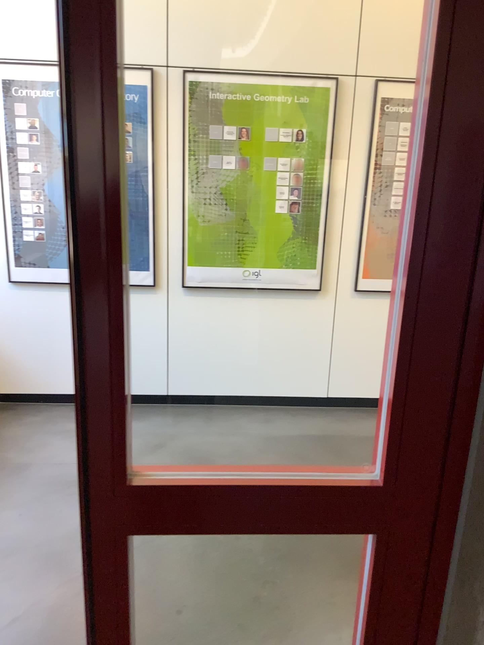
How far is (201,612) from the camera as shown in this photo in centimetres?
198

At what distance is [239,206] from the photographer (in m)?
3.37

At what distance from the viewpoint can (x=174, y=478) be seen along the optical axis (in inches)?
33.6

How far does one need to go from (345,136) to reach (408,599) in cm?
289

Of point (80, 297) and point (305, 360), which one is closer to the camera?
point (80, 297)

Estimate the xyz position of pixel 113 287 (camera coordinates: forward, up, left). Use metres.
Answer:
(0.75, 0.04, 0.18)

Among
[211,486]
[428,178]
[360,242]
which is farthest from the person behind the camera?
[360,242]

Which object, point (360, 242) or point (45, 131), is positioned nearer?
point (45, 131)

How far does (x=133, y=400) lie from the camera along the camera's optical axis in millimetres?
3543

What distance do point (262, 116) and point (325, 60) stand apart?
0.49 meters

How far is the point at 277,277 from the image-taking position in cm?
348

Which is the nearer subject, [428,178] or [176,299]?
[428,178]

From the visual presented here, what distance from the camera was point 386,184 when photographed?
3.38 meters

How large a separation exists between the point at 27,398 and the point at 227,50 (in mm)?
2563

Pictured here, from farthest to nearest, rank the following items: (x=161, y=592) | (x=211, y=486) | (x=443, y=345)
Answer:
(x=161, y=592) → (x=211, y=486) → (x=443, y=345)

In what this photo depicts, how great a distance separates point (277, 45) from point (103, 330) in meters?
2.91

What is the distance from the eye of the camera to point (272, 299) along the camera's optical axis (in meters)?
3.56

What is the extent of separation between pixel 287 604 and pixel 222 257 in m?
2.04

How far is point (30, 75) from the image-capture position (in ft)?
10.2

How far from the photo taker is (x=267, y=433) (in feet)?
11.1

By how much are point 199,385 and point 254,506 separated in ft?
9.32

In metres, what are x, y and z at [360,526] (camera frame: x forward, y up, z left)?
(0.87, -0.34, -0.19)

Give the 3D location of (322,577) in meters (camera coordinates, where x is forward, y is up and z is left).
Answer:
(2.17, -1.06, -0.33)
